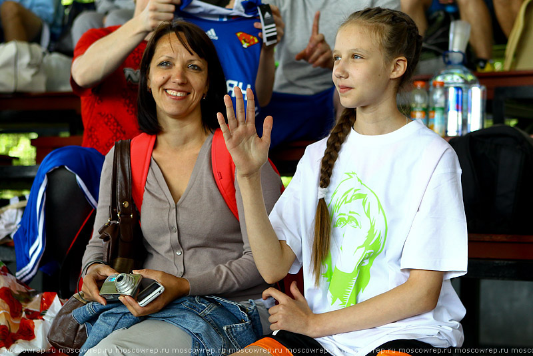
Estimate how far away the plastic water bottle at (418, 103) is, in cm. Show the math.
Edges: (419, 80), (418, 121)
True size ≈ 10.4 cm
Size in the image = √((419 - 418)² + (121 - 80)²) = 41 px
Focal length ≈ 2460 px
Depth = focal length × true size / size in the image = 2460 × 10.4 / 41 = 624.0 cm
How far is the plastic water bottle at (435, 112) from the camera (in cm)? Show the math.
Edges: (437, 80), (437, 133)
True size ≈ 13.5 cm
Size in the image = 133 - 80 = 53 px
Depth = focal length × true size / size in the image = 2460 × 13.5 / 53 = 626.6 cm
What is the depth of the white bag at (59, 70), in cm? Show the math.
Edges: (57, 52), (57, 92)
True size ≈ 12.8 cm
Size in the image = 92 - 52 = 40 px
Depth = focal length × true size / size in the image = 2460 × 12.8 / 40 = 787.2 cm
